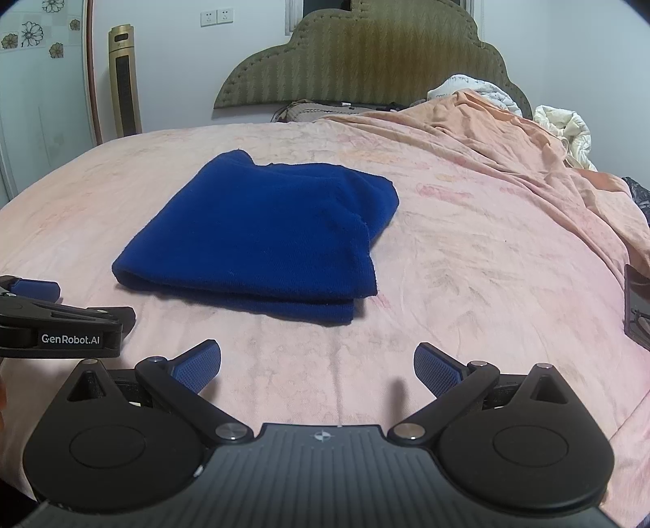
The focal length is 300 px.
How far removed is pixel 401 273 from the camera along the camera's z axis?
24.1 centimetres

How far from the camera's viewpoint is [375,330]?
0.194 meters

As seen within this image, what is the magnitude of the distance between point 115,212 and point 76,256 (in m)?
0.100

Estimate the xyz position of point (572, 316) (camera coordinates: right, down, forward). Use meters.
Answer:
(0.222, 0.040, 0.199)

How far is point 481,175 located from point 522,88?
192.4cm

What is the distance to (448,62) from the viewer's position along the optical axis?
4.388 feet

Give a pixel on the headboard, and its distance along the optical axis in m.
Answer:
(366, 69), 1.327 m

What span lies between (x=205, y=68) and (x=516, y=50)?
1.979 meters

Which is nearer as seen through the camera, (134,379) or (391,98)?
(134,379)

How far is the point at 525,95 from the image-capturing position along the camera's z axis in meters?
1.526

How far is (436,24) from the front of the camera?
118.5 centimetres

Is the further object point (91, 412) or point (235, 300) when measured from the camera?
point (235, 300)

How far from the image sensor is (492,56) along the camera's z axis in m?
1.325

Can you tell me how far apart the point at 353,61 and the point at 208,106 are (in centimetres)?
79.1

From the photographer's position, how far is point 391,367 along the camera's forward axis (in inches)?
6.77

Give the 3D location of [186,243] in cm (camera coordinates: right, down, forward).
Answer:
(-11.2, -2.3, 22.7)

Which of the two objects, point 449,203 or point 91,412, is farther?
point 449,203

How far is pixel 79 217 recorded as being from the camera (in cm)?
32.1
